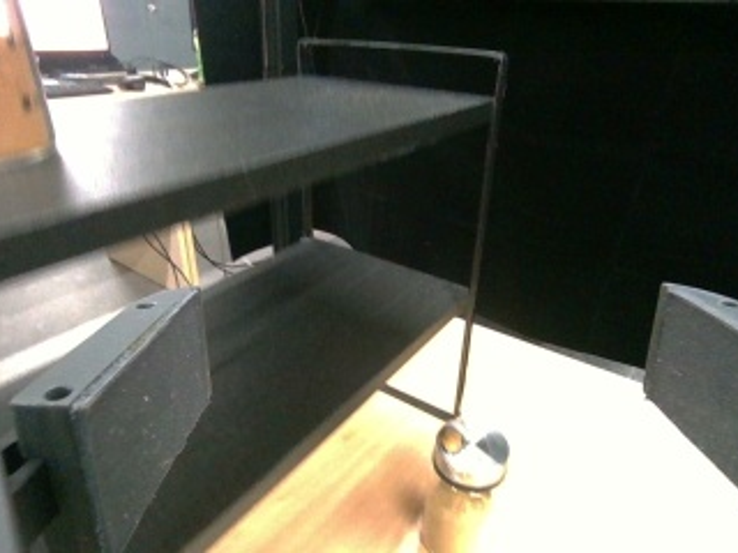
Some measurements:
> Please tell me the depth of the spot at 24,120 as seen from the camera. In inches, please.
7.6 in
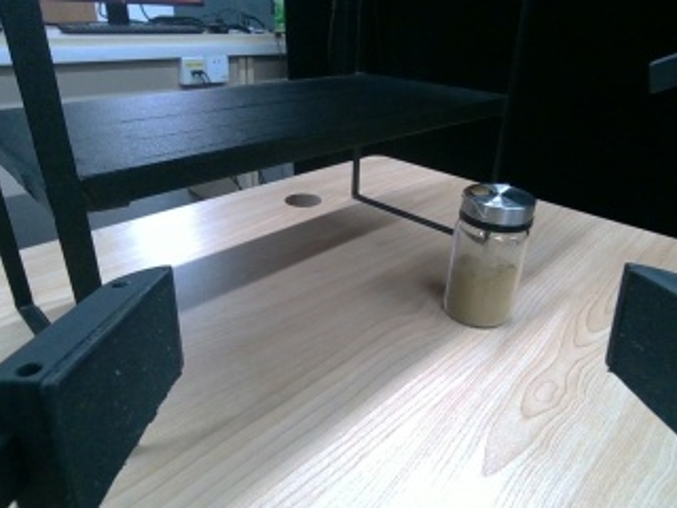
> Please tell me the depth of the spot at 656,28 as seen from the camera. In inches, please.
41.4 in
